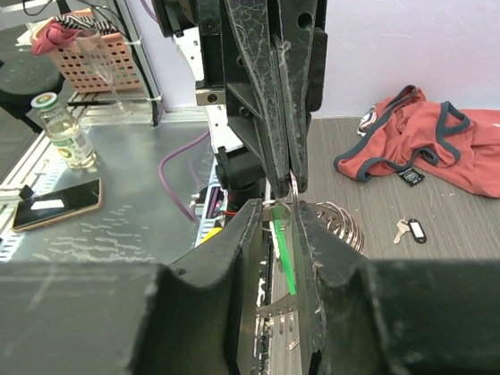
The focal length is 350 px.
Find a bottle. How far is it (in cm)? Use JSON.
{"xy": [64, 131], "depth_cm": 70.7}
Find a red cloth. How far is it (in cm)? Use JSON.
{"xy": [487, 151], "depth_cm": 69.9}
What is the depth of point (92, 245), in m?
0.627
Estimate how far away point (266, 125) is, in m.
0.160
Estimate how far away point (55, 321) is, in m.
0.031
